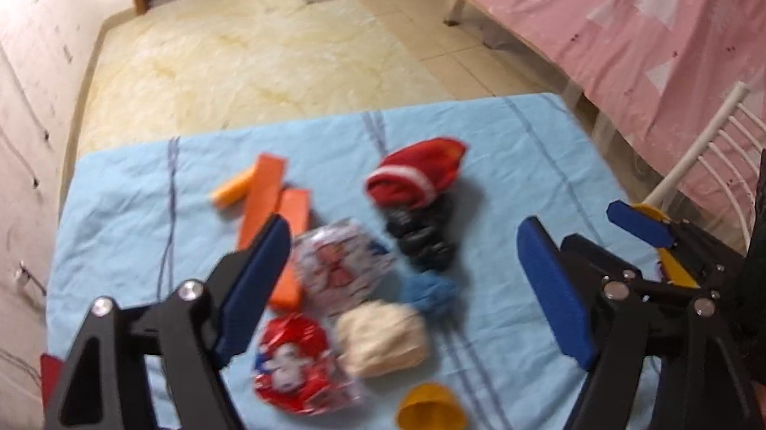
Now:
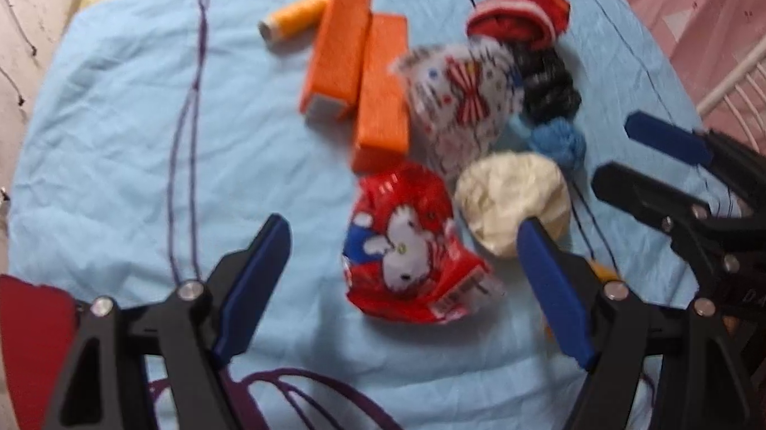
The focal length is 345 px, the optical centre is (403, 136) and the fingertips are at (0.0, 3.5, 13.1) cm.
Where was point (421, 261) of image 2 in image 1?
[297, 377]
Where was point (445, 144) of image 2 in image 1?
[323, 300]
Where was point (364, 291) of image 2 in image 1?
[264, 390]
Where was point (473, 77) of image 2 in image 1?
[336, 255]
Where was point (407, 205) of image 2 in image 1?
[290, 341]
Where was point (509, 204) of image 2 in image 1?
[360, 345]
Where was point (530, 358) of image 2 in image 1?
out of view
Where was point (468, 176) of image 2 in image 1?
[340, 321]
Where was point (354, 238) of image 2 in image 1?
[259, 358]
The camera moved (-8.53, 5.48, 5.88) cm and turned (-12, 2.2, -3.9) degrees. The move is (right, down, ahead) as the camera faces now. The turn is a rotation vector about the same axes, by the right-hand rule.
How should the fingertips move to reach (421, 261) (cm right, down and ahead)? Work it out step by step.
Match in image 1: (297, 377)
Lens distortion: too large to triangulate
Estimated depth ~ 12.2 cm
Right of the camera ~ 0.7 cm
Down from the camera ~ 4.6 cm
From the fingertips = (right, down, depth) - fingertips = (0.7, 4.6, 12.2) - (0.0, 3.5, 13.1) = (0.7, 1.1, -0.9) cm
Would closing now pinch that exact spot? yes
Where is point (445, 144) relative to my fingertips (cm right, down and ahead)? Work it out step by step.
Match in image 1: (323, 300)
Lens distortion: too large to triangulate
Estimated depth ~ 16.0 cm
Right of the camera = (x - centre x) * depth / focal length = (445 - 403) * 16.0 / 345 = 1.9 cm
Down from the camera = (y - centre y) * depth / focal length = (144 - 136) * 16.0 / 345 = 0.4 cm
From the fingertips = (right, down, depth) - fingertips = (1.9, 0.4, 16.0) - (0.0, 3.5, 13.1) = (1.9, -3.1, 2.9) cm
Would closing now pinch that exact spot? no
